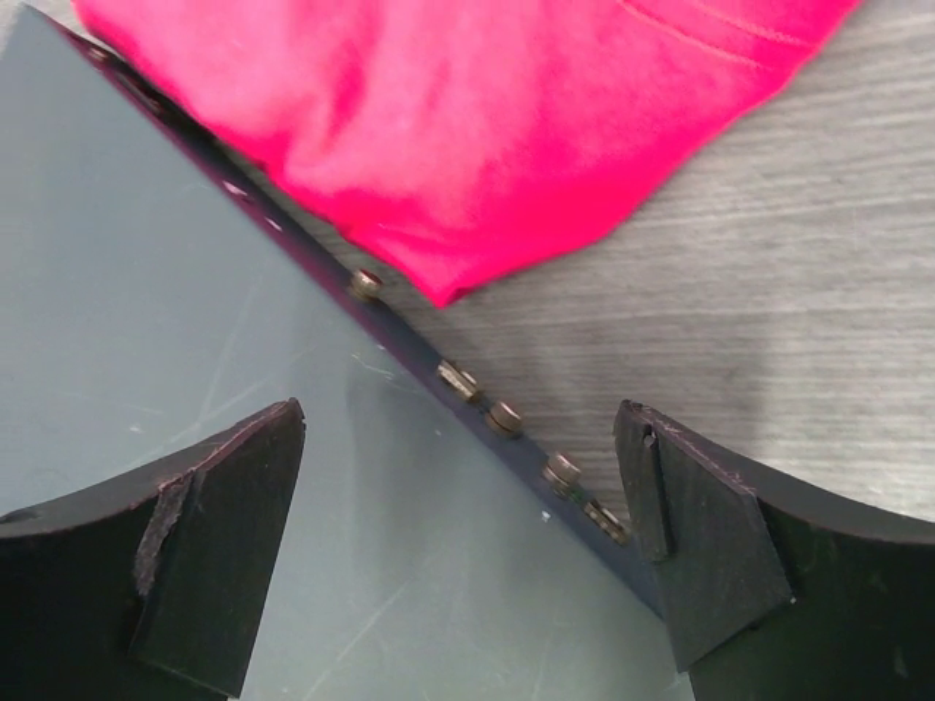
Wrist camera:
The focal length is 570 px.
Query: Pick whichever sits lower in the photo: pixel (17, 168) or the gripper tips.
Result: The gripper tips.
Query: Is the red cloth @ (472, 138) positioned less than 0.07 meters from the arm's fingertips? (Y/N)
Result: N.
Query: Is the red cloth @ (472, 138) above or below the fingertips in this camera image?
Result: Above.
